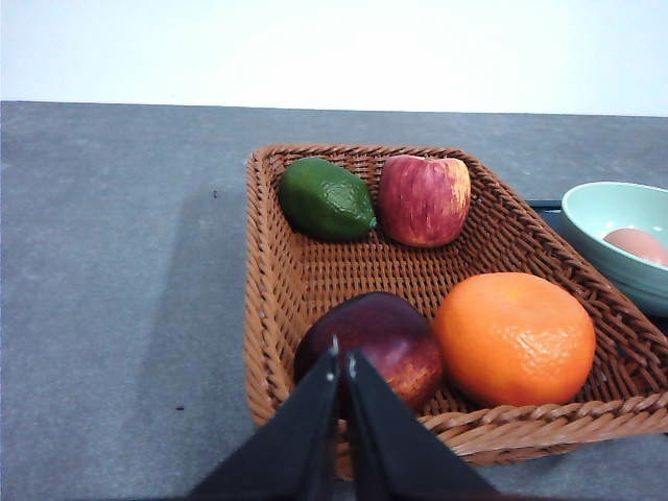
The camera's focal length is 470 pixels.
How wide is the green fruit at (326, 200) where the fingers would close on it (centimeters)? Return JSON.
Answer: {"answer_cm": 5.7}
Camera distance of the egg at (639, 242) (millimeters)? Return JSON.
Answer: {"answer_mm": 372}
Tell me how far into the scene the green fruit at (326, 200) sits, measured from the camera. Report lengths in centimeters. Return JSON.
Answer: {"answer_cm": 34.9}
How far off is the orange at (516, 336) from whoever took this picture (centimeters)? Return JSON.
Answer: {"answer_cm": 21.7}
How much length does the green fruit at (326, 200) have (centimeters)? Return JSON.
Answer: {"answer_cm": 8.1}
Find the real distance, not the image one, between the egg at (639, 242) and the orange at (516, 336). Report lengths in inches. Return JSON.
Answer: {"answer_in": 8.7}
